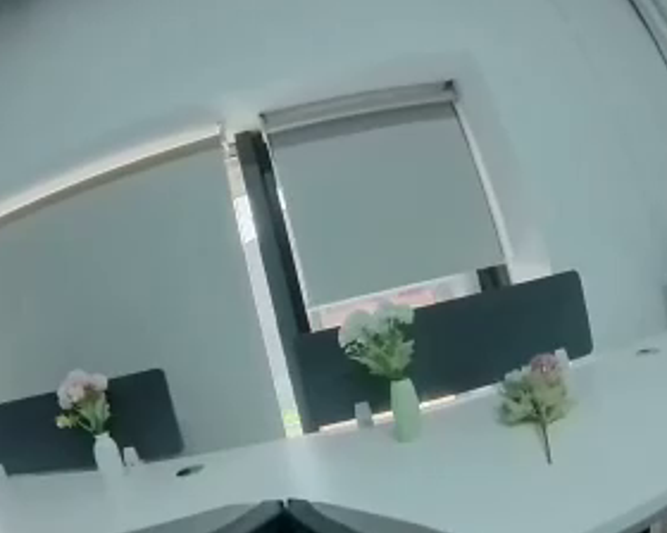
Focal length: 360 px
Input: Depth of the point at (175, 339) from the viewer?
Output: Somewhere near 1014 mm.
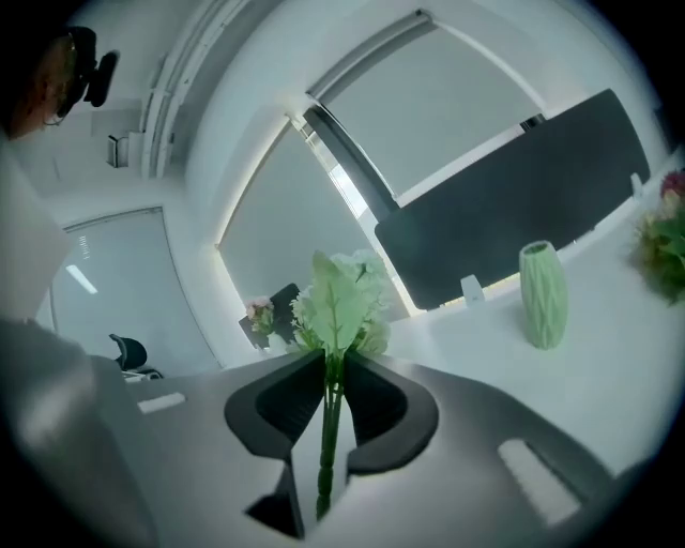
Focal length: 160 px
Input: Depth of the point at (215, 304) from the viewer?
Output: Somewhere near 1114 mm.
